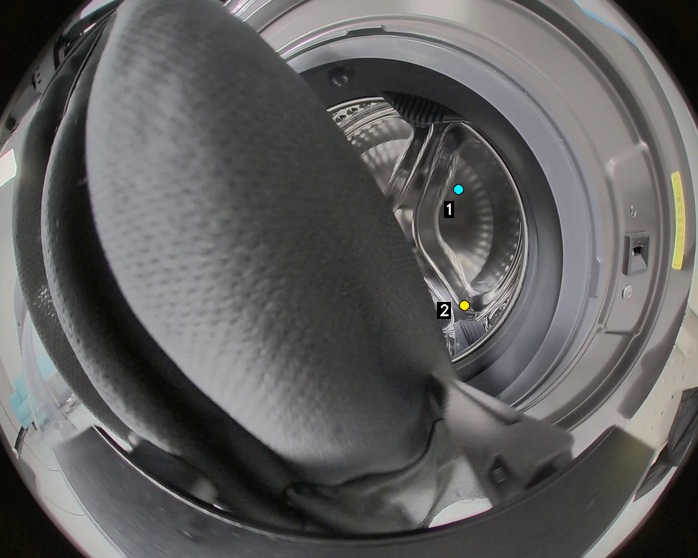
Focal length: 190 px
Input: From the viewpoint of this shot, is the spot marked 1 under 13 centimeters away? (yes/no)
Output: no
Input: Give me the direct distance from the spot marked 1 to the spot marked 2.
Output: approx. 24.2 centimeters
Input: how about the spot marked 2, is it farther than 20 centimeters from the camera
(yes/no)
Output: yes
